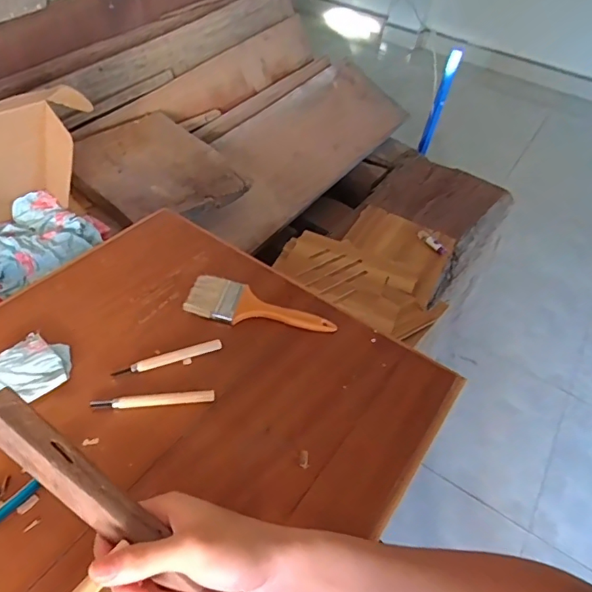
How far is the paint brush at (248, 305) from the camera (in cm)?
63.1
